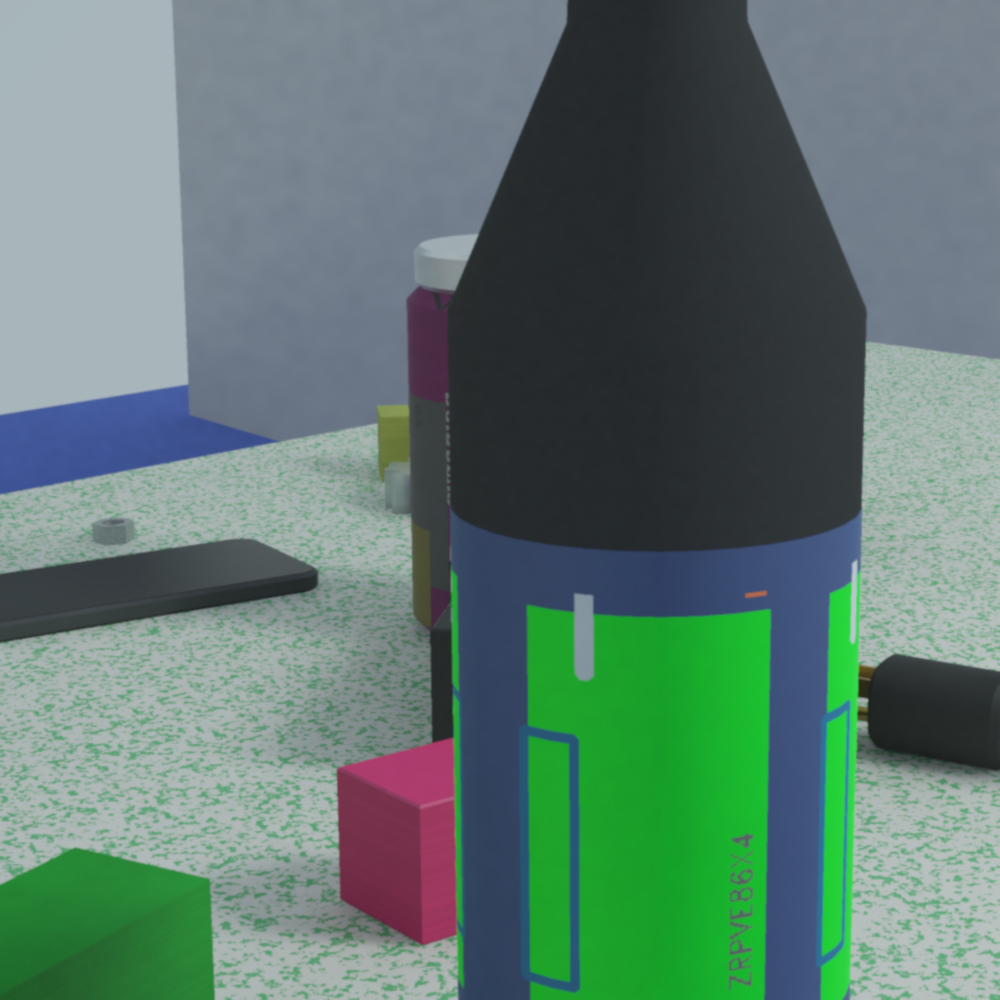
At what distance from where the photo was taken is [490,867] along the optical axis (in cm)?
41.9

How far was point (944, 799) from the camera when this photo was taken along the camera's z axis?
695 mm

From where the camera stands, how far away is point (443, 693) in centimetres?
71.2

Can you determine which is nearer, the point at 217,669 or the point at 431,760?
the point at 431,760

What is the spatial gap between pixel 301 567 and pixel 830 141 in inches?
125.16

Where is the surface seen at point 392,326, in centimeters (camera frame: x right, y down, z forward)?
(-24.1, -38.9, 515.7)

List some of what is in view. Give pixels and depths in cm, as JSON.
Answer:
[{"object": "nut", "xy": [113, 531], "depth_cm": 101.1}]

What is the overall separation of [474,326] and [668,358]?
0.038m

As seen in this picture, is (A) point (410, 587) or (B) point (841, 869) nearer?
(B) point (841, 869)

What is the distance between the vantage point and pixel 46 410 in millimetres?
6058

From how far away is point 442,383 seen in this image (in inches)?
32.73

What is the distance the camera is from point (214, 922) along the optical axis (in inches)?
24.06

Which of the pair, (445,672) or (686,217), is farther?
(445,672)

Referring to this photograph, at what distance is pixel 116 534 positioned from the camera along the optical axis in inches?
39.83

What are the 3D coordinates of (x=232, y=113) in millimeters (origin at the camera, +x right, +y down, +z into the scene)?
(-650, -939, 5582)

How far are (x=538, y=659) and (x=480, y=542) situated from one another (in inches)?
0.93

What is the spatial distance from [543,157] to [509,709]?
9.7 cm

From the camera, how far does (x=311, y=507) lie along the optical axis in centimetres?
107.9
